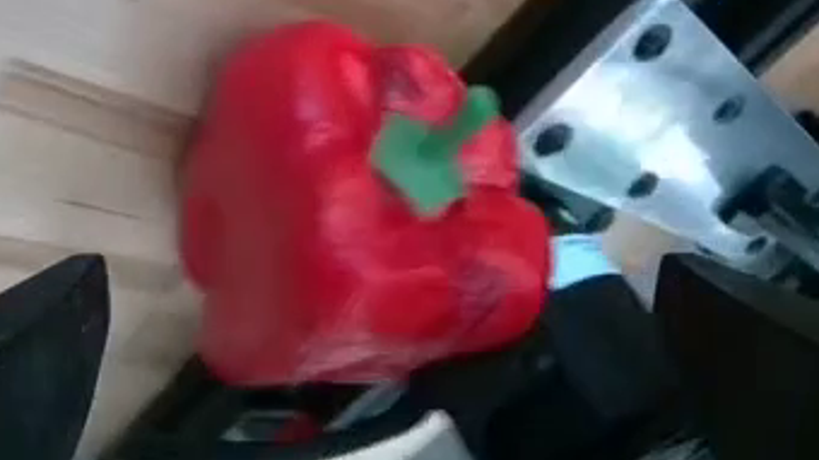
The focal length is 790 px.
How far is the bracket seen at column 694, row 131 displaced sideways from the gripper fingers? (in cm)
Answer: Around 9.0 centimetres to the right.
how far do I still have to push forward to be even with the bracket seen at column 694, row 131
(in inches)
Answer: The bracket seen at column 694, row 131 is 4.3 inches ahead.
